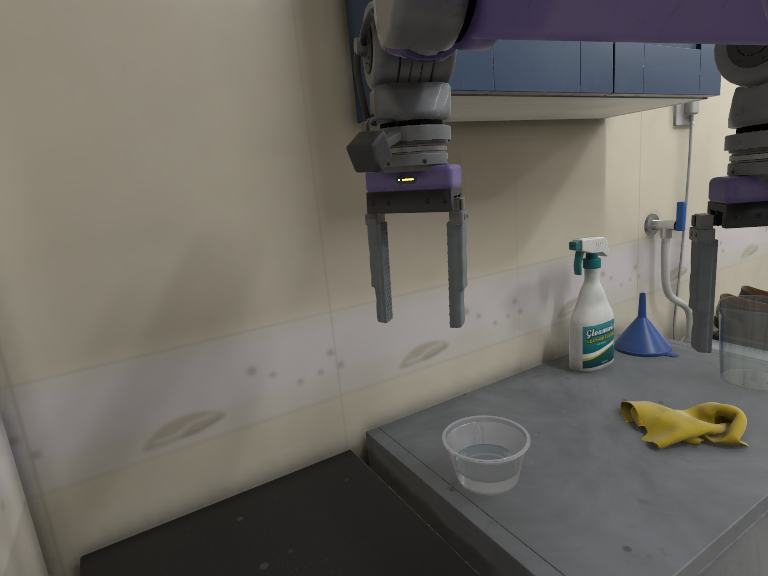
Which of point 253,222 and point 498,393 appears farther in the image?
point 498,393

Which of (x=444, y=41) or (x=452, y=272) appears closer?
(x=444, y=41)

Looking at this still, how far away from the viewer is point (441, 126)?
1.285 feet

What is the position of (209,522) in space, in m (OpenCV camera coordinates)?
(-0.238, 0.320, 0.635)

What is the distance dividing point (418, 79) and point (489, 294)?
56.5cm

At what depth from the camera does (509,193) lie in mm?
885

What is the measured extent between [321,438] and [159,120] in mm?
515

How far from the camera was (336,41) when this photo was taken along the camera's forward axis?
0.673 meters

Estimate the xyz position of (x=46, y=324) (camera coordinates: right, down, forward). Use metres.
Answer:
(-0.395, 0.043, 0.544)

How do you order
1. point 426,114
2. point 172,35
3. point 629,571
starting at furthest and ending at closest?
point 172,35
point 629,571
point 426,114

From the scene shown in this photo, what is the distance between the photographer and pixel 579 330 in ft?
2.999

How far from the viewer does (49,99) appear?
0.517m

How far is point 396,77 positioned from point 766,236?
160.5 centimetres

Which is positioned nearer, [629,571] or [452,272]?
[452,272]

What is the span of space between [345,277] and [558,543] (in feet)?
1.475

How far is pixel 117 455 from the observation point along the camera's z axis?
0.602 m

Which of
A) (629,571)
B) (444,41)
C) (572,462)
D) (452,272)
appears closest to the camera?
(444,41)

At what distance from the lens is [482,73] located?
54.1 centimetres

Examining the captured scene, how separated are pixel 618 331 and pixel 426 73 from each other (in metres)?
0.956

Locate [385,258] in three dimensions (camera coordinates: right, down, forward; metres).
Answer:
(0.001, -0.029, 0.456)

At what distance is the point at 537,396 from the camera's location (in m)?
0.857

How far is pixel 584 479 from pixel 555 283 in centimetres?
46.5

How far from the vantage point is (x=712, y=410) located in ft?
2.307
